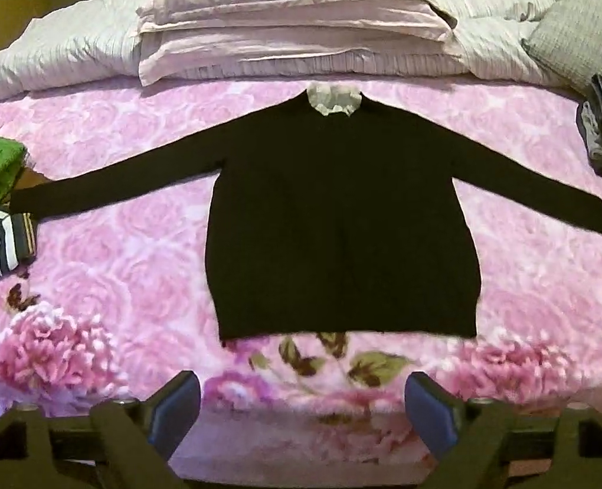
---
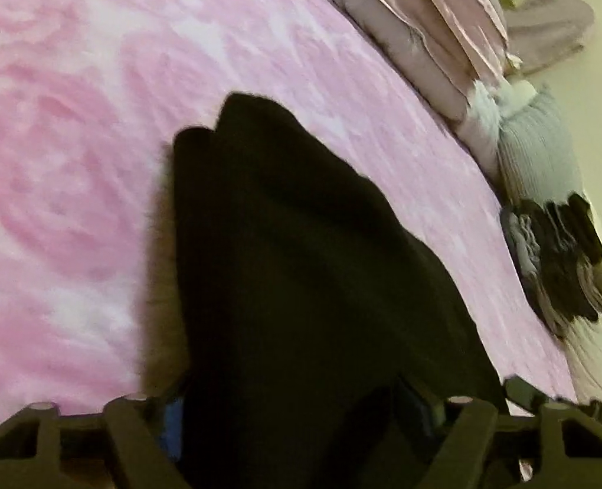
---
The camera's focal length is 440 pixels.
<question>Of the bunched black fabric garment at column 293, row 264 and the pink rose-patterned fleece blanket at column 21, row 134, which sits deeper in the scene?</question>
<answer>The bunched black fabric garment</answer>
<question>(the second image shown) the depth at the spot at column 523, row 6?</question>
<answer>177.9 centimeters</answer>
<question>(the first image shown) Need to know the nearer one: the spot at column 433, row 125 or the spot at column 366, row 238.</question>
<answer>The spot at column 366, row 238</answer>
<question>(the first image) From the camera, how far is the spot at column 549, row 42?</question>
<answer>92.0 centimeters</answer>
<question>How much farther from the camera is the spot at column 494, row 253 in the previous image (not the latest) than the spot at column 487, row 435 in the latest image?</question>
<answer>56.1 centimeters</answer>
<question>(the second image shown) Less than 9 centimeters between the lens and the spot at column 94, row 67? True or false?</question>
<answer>False</answer>
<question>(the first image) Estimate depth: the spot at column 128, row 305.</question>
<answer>58.5 centimeters</answer>
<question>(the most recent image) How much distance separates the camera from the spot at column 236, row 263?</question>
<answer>15.6 centimeters</answer>
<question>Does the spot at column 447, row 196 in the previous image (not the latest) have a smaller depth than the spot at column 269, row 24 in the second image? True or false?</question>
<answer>False</answer>
